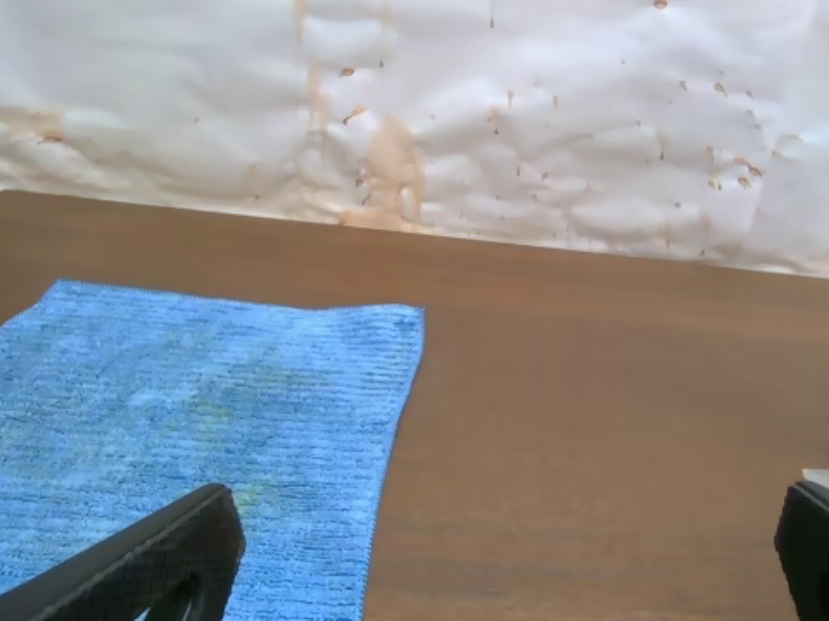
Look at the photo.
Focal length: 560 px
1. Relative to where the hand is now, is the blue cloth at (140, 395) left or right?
Left
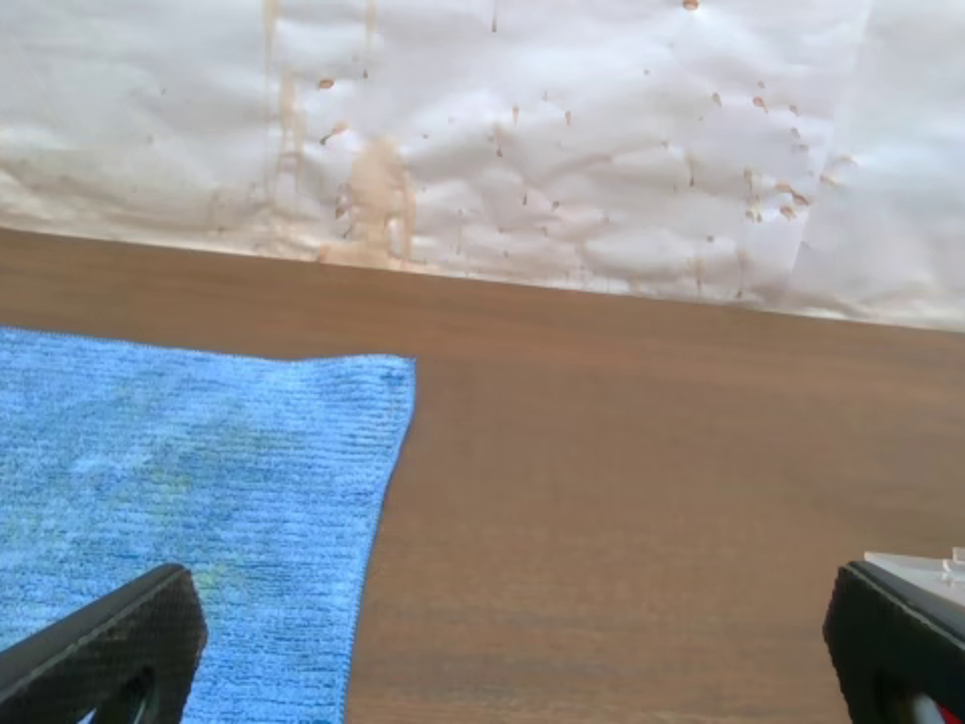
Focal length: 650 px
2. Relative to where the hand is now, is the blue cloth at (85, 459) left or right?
Left
